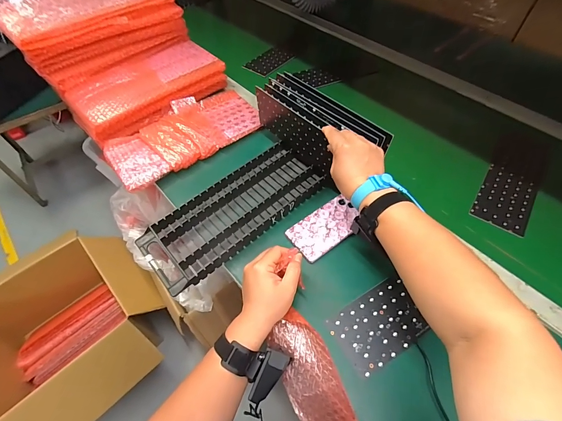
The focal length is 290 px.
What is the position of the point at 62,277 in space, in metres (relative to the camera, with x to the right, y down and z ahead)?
(-0.832, 0.255, 1.120)

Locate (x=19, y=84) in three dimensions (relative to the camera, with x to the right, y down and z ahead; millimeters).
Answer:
(-1055, -510, 1187)

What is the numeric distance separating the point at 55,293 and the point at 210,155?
3.162 feet

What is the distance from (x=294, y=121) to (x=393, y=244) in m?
0.301

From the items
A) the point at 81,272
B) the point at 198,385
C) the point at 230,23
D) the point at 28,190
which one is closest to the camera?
the point at 198,385

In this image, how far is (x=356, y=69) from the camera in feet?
2.868

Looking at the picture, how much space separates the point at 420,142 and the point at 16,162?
1803 millimetres

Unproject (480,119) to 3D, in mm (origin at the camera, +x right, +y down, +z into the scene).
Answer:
(477, -219, 706)

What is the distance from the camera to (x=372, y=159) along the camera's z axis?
43.4 cm

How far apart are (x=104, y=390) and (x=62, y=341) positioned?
0.285 m

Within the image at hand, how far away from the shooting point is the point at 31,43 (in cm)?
58.5

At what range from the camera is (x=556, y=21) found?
0.821 meters

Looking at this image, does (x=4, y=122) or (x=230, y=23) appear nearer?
(x=4, y=122)

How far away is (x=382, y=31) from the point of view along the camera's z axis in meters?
1.270

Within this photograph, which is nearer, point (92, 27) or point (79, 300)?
point (92, 27)

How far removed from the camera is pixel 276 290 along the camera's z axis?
417 mm

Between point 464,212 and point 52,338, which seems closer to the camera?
point 464,212

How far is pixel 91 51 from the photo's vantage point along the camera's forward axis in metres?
0.669

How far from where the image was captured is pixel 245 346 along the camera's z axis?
1.326 feet

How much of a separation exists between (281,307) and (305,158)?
307 mm

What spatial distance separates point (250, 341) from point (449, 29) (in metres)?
1.359

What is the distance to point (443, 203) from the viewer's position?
0.568m

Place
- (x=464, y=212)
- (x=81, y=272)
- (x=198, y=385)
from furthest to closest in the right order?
(x=81, y=272)
(x=464, y=212)
(x=198, y=385)
